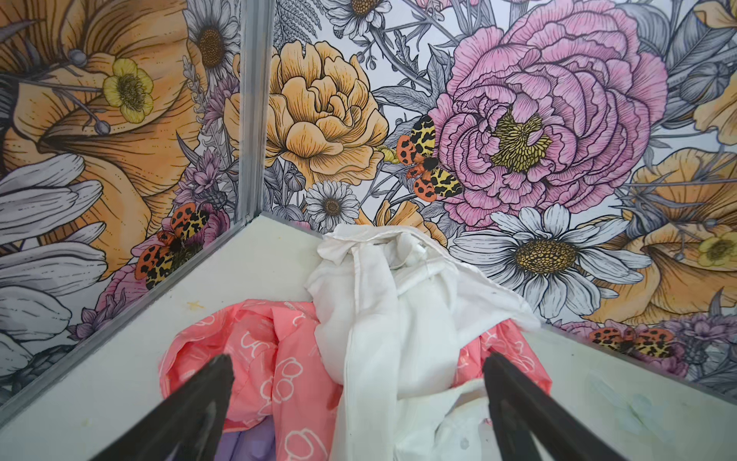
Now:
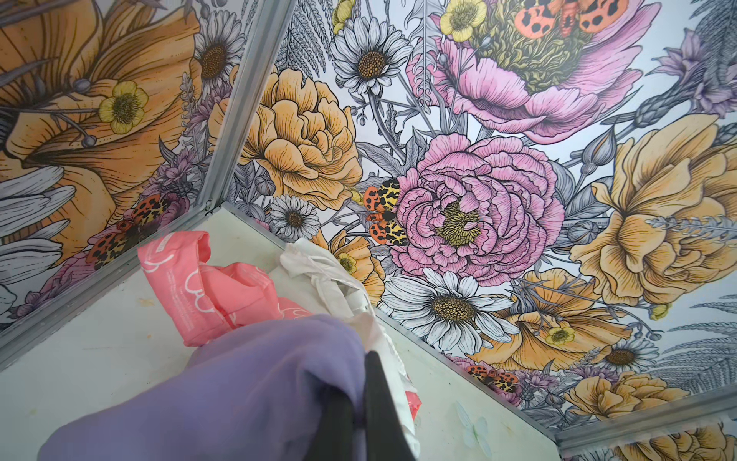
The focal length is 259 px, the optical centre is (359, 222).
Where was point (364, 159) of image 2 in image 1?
[386, 107]
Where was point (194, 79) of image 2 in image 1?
[197, 66]
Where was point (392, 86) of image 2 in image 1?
[393, 8]
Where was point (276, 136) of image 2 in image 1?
[293, 121]
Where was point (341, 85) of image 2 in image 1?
[340, 35]
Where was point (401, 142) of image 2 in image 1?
[420, 69]
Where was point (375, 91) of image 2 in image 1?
[377, 24]
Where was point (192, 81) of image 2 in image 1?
[194, 68]
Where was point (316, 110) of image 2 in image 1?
[323, 74]
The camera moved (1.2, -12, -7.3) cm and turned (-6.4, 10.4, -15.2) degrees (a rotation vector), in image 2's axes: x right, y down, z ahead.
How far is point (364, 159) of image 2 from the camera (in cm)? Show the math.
In image 1: (386, 107)
Lens distortion: small, but non-square pixels can throw off triangulation
Estimated depth ≈ 53.2 cm
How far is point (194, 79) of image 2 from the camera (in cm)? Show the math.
In image 1: (197, 66)
Lens distortion: small, but non-square pixels can throw off triangulation
Estimated depth ≈ 38.0 cm
